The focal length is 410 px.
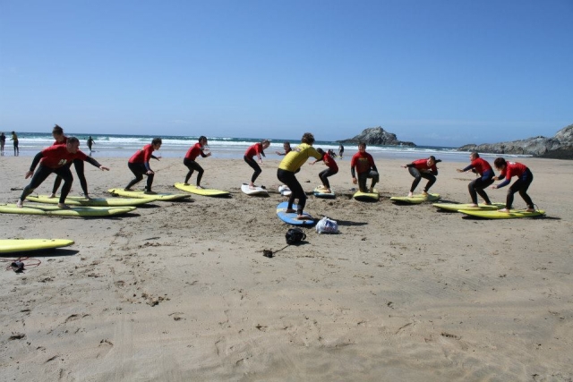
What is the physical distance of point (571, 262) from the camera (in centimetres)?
605

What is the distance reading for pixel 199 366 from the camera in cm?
324

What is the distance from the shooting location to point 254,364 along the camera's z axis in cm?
331

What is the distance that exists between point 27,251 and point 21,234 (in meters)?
1.57

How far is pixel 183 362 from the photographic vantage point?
10.7 feet

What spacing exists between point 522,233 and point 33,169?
9626 millimetres

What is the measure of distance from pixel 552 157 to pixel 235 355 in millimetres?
48684

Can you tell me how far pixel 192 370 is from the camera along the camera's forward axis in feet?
10.5

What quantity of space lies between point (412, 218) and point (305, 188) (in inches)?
201

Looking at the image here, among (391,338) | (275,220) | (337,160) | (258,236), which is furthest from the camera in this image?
(337,160)

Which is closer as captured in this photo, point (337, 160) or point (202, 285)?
point (202, 285)

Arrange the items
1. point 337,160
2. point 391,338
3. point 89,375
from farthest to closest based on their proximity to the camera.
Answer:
point 337,160 → point 391,338 → point 89,375

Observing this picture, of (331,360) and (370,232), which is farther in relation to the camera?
(370,232)

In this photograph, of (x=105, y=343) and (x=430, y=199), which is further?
(x=430, y=199)

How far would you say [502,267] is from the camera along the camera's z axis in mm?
5730

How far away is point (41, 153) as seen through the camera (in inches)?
328

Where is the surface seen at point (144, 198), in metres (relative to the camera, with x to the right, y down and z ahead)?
(-3.53, 0.18, 10.28)

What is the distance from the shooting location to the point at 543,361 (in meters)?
3.49

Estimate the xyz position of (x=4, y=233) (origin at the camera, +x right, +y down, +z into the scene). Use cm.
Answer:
(-463, 70, 677)

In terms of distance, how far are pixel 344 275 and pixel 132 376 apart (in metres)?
2.85

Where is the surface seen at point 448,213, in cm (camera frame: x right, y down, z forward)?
(390, 54, 998)

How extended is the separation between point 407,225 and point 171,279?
5.34 meters

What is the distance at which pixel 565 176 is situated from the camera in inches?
842
